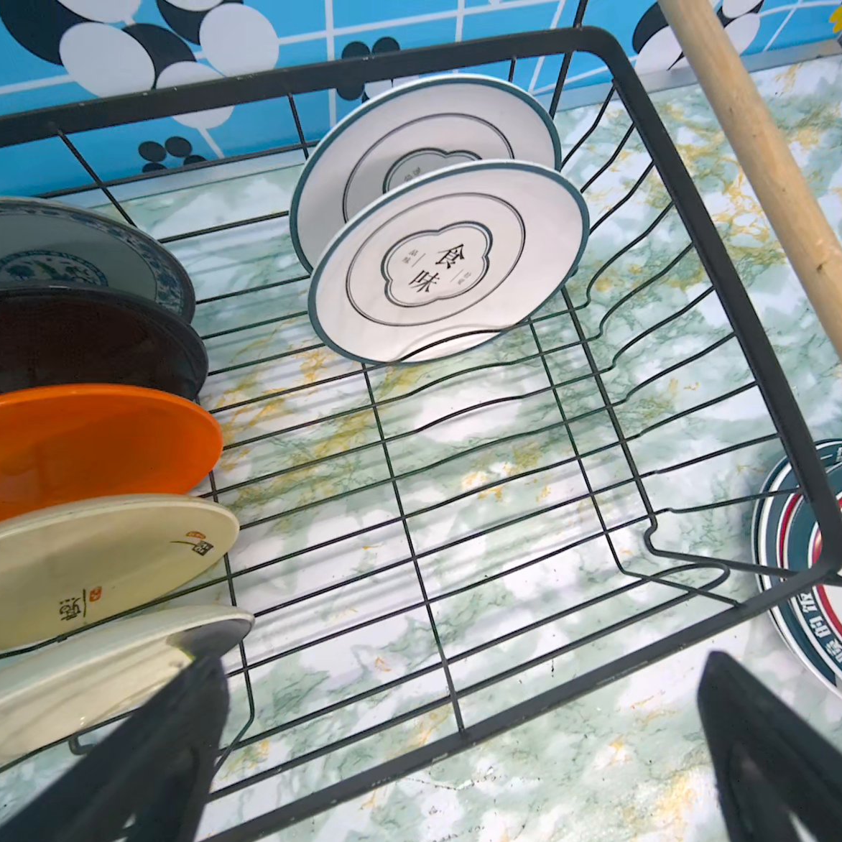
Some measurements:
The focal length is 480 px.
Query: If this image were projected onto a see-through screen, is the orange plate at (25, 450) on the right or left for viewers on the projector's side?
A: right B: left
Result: B
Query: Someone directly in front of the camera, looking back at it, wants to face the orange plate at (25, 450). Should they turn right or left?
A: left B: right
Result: B
